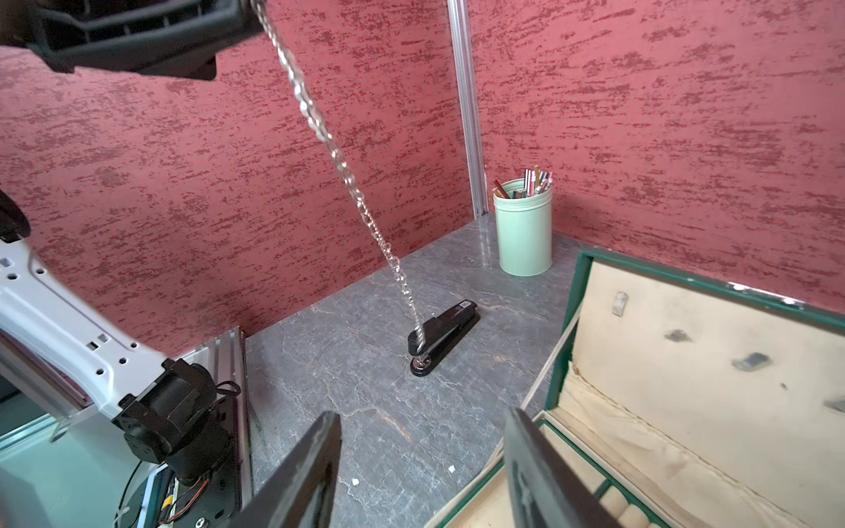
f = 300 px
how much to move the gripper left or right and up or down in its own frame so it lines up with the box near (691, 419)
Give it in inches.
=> Aligning the claw with the box near (691, 419) in the end effector's frame takes 8 in right and 5 in down.
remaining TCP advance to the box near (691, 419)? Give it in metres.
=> I'd say 0.09 m.
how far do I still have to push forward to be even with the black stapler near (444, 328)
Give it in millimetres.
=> 312 mm forward.
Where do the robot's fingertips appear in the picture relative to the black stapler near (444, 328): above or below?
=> The robot's fingertips appear below the black stapler near (444, 328) in the picture.
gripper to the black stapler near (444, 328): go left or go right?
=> Right, that's it.
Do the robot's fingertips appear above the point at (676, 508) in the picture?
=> Yes.
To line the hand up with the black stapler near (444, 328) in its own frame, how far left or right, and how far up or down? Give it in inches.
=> The gripper should go 2 in right and 8 in down.
